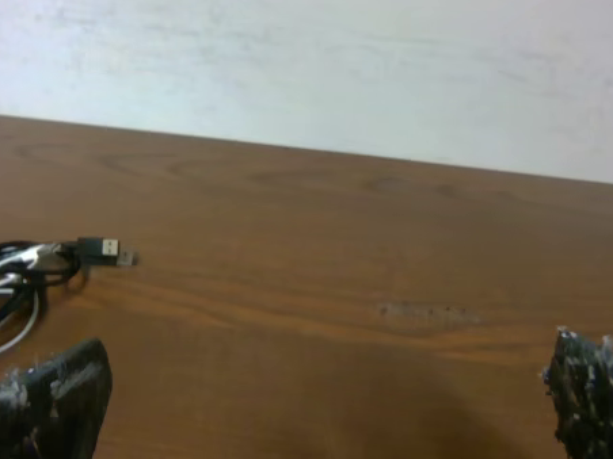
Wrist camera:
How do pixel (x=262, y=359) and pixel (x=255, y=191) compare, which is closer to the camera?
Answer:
Pixel (x=262, y=359).
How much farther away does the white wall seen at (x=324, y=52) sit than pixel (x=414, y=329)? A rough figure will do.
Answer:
19 centimetres.
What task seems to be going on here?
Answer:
The gripper is open over a mostly bare surface and isn't holding anything, so the task isn't clear.
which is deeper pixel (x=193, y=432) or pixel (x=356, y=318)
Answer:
Pixel (x=356, y=318).
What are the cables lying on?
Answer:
A wooden surface
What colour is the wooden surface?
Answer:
The wooden surface is brown.
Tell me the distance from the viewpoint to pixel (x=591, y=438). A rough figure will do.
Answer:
8 centimetres.
